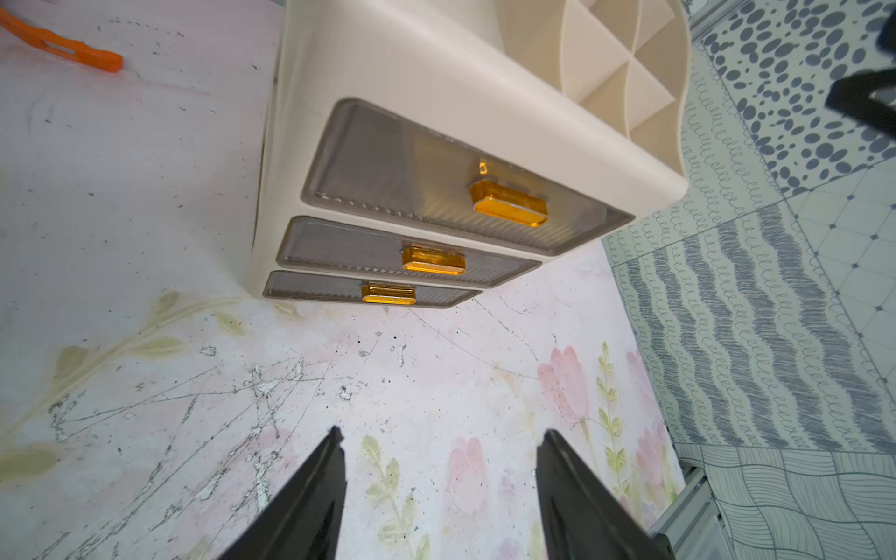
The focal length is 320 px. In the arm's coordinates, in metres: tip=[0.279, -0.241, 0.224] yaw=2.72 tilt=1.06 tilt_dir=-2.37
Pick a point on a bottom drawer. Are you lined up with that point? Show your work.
Bottom drawer: at (287, 284)
Spot straight below the gripper: (298, 446)
Offset right in the picture ≈ -0.038 m
Offset up in the picture ≈ 0.104 m
Picture right, in the arm's axes = (cos(yaw), sin(yaw)) = (cos(2.72), sin(2.72)) = (-0.912, 0.409)
Picture up, in the arm's axes = (-sin(yaw), cos(yaw)) = (-0.409, -0.912)
Move = offset right * picture right + offset up * picture up = -0.038 * (-0.912, 0.409) + 0.104 * (-0.409, -0.912) = (-0.008, -0.110) m
Target = tip + move = (0.279, -0.241) + (-0.008, -0.110) = (0.271, -0.351) m
Distance to move = sqrt((-0.008)^2 + (-0.110)^2) = 0.110 m
Lined up (within 0.02 m)? 0.110 >= 0.02, so no
